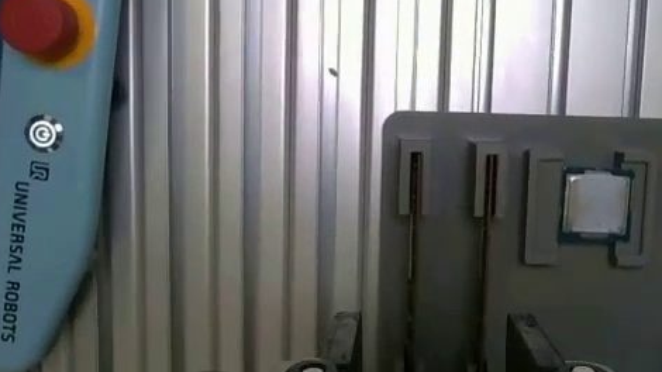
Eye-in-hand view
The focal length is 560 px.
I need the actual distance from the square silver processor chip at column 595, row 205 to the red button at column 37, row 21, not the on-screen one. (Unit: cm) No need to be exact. Roughly 27 cm.
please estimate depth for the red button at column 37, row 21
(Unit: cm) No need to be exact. 23 cm.
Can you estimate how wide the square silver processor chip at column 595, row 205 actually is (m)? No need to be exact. I'd put it at 0.03 m.
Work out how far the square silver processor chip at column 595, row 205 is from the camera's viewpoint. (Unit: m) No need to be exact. Maybe 0.28 m.
